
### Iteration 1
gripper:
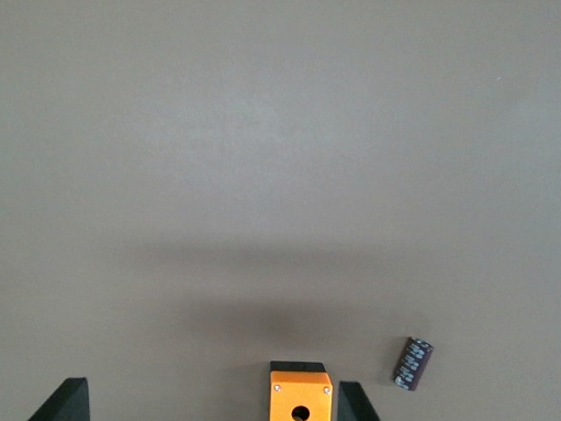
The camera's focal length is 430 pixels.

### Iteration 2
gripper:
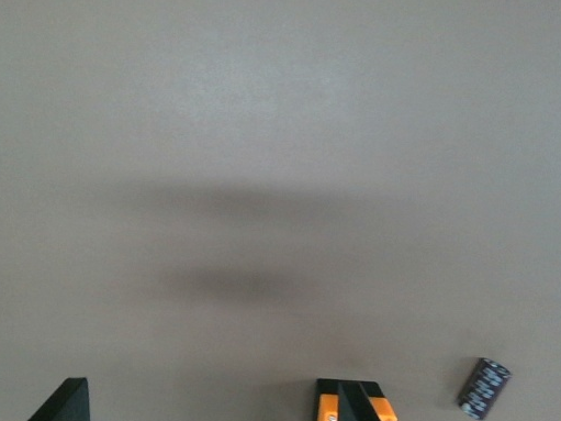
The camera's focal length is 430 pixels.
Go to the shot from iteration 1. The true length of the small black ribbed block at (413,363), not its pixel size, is 7 centimeters.
